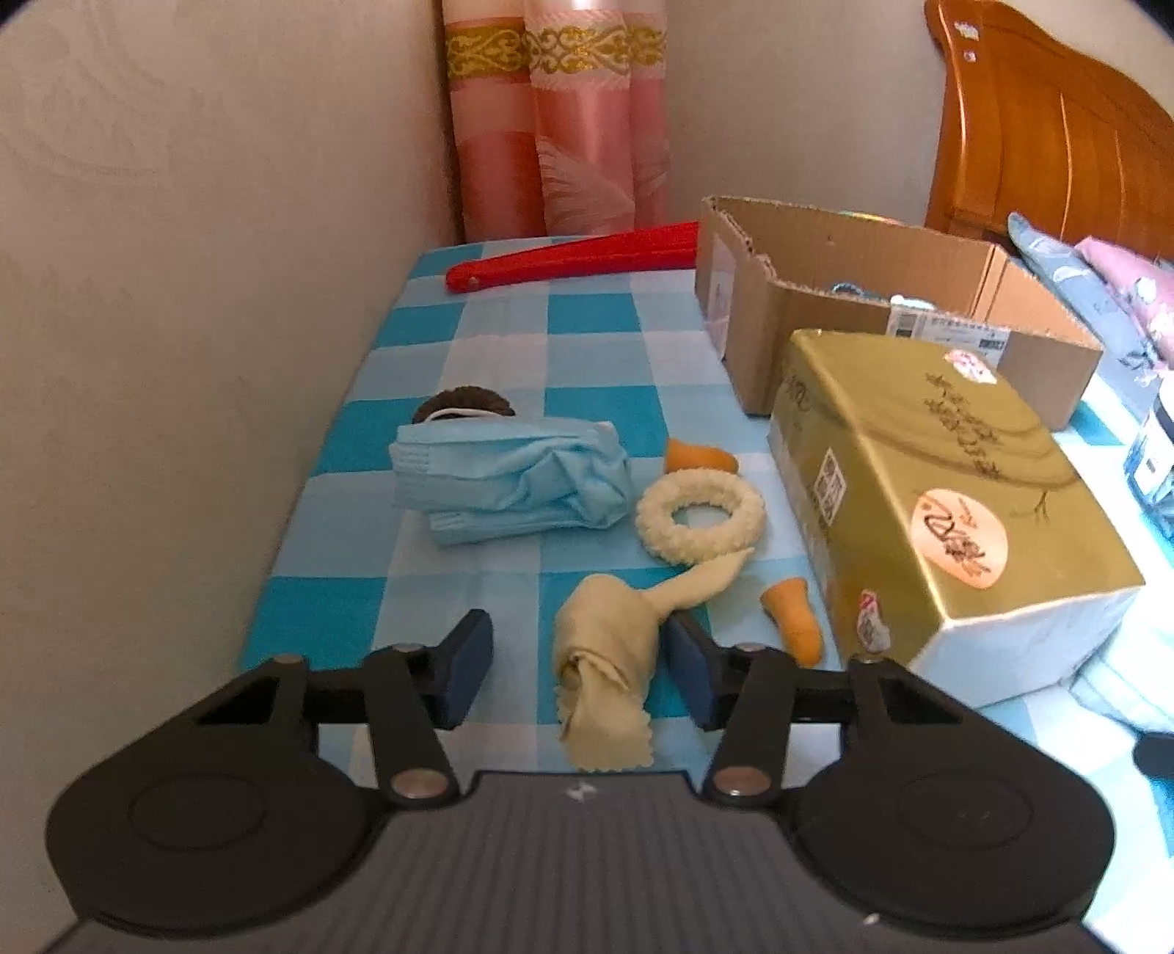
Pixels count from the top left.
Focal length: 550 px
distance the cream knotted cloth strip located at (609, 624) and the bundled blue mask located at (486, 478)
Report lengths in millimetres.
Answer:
69
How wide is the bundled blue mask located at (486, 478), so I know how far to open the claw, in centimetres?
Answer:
4.2
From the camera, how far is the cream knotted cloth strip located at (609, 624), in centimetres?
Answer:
14.3
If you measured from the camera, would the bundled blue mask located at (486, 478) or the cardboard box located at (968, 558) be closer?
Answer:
cardboard box
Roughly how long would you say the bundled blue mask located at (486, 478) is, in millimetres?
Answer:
82
